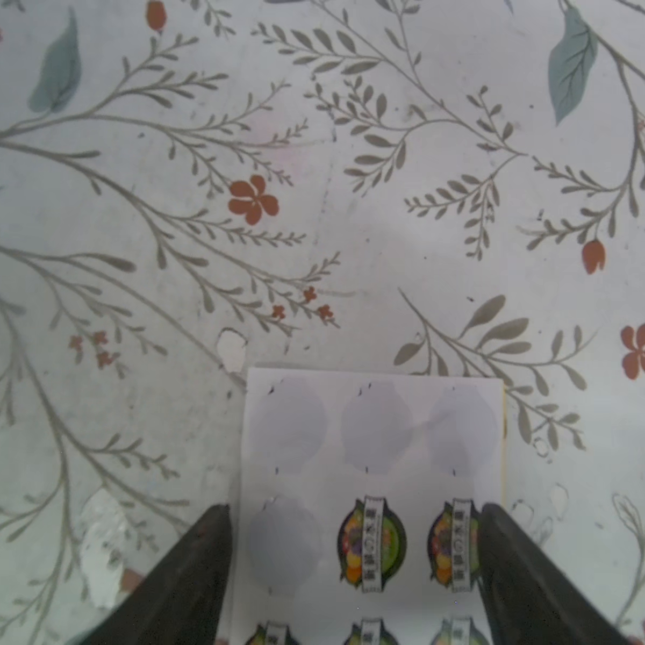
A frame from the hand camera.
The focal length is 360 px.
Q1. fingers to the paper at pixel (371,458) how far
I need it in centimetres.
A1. My estimate: 1.6 centimetres.

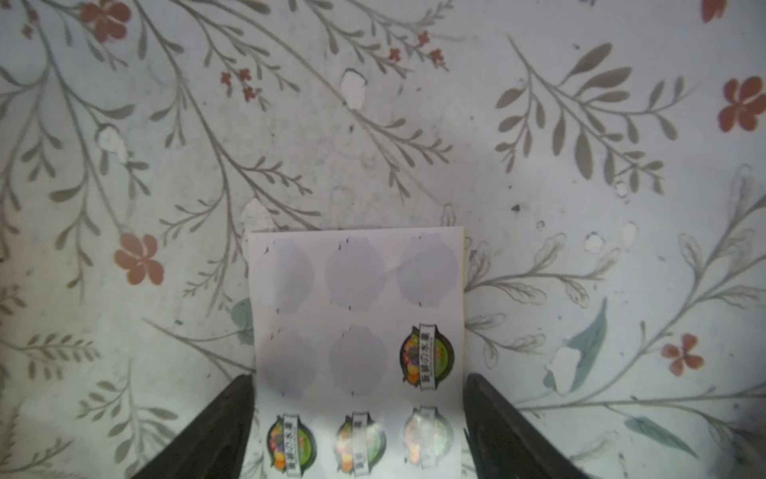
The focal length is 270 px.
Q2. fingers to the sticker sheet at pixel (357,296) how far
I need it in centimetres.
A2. My estimate: 3.1 centimetres.

